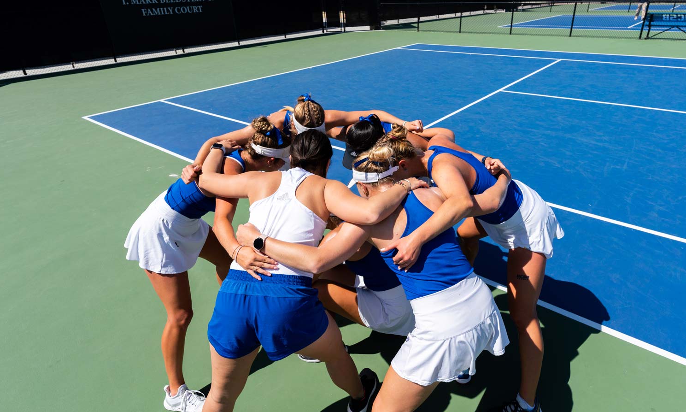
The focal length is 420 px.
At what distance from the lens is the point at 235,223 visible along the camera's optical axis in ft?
18.9

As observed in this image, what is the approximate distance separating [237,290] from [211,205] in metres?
0.97

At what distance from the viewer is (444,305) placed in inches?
86.8

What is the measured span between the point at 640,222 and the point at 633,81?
28.7 feet

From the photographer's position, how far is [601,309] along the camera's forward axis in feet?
12.0

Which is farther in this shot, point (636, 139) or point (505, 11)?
point (505, 11)

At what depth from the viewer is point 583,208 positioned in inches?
209

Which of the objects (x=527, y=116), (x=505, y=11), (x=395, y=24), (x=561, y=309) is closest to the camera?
(x=561, y=309)

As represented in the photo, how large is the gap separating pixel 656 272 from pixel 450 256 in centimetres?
311

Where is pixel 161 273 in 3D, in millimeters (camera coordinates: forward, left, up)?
(2989, 1233, -460)

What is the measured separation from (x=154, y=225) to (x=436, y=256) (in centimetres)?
195

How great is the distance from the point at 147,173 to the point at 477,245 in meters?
5.79

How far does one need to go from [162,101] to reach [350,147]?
10650 millimetres

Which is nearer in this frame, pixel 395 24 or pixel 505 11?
pixel 395 24

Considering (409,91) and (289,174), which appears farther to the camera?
(409,91)

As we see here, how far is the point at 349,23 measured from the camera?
26937mm

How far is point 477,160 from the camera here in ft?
9.06

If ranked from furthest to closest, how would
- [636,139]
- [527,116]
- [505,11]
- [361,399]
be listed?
[505,11]
[527,116]
[636,139]
[361,399]

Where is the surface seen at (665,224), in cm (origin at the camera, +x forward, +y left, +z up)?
(476, -388, -22)

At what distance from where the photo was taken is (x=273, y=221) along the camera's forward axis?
2304mm

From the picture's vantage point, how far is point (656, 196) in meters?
5.40

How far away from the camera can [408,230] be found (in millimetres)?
2243

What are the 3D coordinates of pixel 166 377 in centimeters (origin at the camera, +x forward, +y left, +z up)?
(342, 138, -134)
